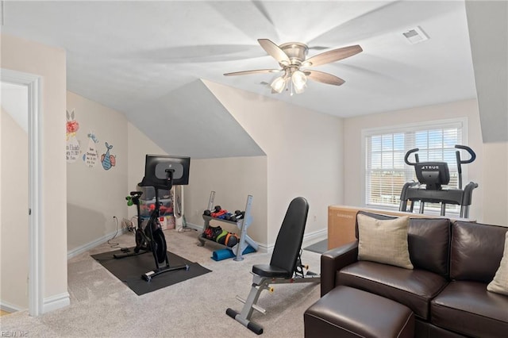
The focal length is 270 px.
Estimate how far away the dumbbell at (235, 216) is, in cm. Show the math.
Opposite edges: (226, 215), (244, 215)
Real span ≈ 28.3 cm
Apparent span = 244 − 226 = 18 px
Depth = focal length × real span ÷ apparent span = 270 × 28.3 ÷ 18 = 424.5 cm
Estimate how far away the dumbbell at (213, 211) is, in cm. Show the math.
Opposite edges: (203, 214), (221, 208)
Real span ≈ 33.5 cm
Apparent span = √((221 − 203)² + (214 − 208)²) = 19 px
Depth = focal length × real span ÷ apparent span = 270 × 33.5 ÷ 19 = 476.1 cm
